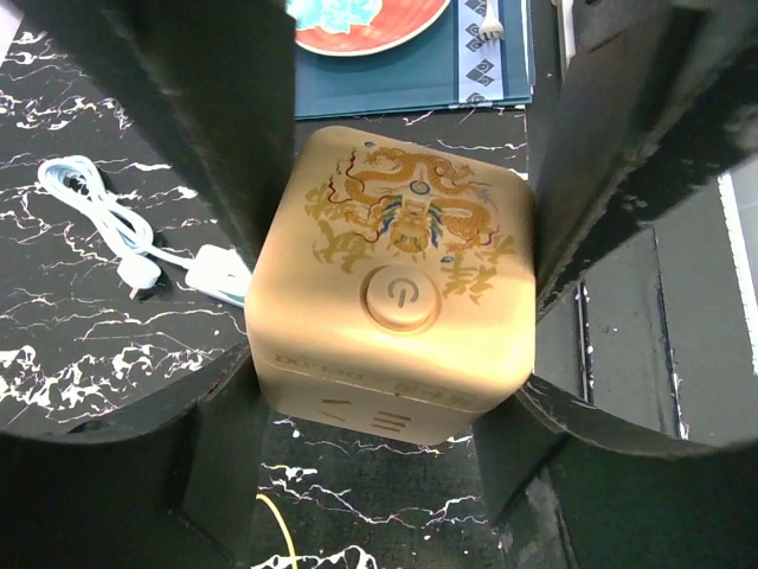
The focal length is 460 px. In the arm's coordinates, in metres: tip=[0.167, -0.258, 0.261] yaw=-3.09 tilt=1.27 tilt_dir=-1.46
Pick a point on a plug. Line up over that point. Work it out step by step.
Plug: pixel (139, 276)
Spot straight below the gripper: (374, 348)
Gap right in the image ≈ -0.274 m
Gap up in the image ≈ 0.140 m
Image right, in the arm's axes = (cos(yaw), sin(yaw)) = (cos(-3.09), sin(-3.09)) = (-0.999, -0.052)
Image up, in the arm's axes = (-sin(yaw), cos(yaw)) = (0.052, -0.999)
Move = gap right * image right + gap up * image up = -0.274 * (-0.999, -0.052) + 0.140 * (0.052, -0.999) = (0.281, -0.126) m
Target = tip + move = (0.167, -0.258) + (0.281, -0.126) = (0.448, -0.384) m
Distance to move = sqrt(0.281^2 + (-0.126)^2) = 0.308 m
Lined up to begin with (within 0.02 m)? 0.308 >= 0.02, so no
